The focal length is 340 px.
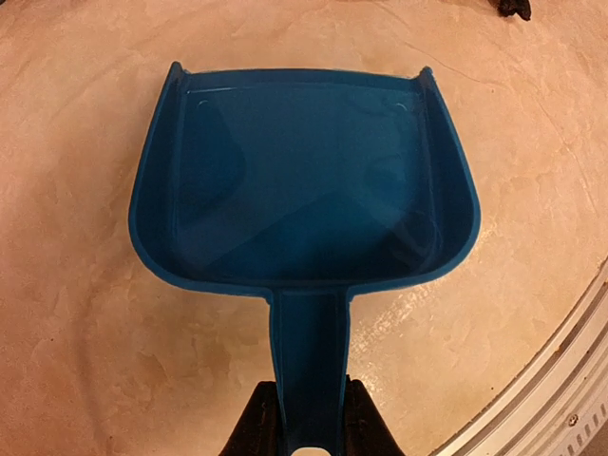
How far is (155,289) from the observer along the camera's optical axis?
156 millimetres

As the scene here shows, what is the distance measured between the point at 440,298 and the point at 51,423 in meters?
0.248

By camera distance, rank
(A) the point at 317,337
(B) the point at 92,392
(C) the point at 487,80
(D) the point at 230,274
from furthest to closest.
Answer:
1. (C) the point at 487,80
2. (B) the point at 92,392
3. (D) the point at 230,274
4. (A) the point at 317,337

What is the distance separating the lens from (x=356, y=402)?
0.255 feet

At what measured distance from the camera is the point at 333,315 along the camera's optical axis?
86mm

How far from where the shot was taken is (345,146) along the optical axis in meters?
0.127

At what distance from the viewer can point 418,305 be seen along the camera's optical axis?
165 millimetres

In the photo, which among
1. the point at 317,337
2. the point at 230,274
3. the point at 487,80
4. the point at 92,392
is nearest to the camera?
the point at 317,337

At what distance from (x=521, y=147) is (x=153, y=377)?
0.824 feet

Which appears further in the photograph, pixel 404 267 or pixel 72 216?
pixel 72 216

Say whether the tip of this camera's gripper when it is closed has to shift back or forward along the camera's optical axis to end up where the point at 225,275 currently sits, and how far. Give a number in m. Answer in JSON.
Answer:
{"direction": "forward", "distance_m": 0.019}

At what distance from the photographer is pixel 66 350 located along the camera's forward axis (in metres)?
0.149

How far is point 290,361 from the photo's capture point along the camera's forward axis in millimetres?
84

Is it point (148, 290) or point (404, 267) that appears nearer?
point (404, 267)

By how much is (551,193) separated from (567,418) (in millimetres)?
166

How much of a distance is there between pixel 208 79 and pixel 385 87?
7.8 centimetres

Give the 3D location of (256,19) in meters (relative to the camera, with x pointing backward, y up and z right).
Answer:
(-0.169, 0.122, -0.028)

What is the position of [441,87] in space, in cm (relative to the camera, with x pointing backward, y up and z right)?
(-17.4, 8.2, 8.0)

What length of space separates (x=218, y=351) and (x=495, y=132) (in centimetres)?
19.9

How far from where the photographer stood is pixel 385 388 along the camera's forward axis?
161 mm

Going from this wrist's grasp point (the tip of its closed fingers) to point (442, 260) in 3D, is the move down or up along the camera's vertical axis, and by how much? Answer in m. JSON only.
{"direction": "up", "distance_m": 0.040}

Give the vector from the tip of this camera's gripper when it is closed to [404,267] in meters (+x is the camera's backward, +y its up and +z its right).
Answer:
(-0.020, 0.037, 0.034)

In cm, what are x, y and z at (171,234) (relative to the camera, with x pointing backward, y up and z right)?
(-11.6, -0.2, -4.8)

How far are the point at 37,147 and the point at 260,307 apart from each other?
0.166 meters

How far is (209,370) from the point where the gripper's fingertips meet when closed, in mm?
81

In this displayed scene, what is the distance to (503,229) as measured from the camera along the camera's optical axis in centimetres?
17.1

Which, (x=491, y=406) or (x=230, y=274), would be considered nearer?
(x=230, y=274)
